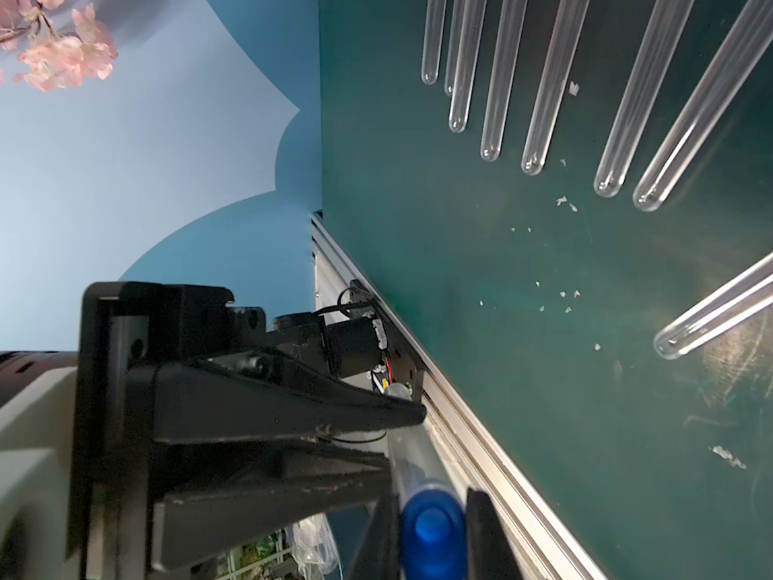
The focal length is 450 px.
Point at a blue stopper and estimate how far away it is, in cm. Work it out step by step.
Pixel: (434, 561)
Edges: (400, 549), (465, 545)
Apparent size = √((465 − 400)² + (549 − 545)²) = 65 px
Real size ≈ 1.2 cm
Distance = focal length × real size / apparent size = 450 × 1.2 / 65 = 8.3 cm
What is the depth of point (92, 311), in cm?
12.9
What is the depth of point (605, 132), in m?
0.244
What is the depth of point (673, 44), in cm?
20.6
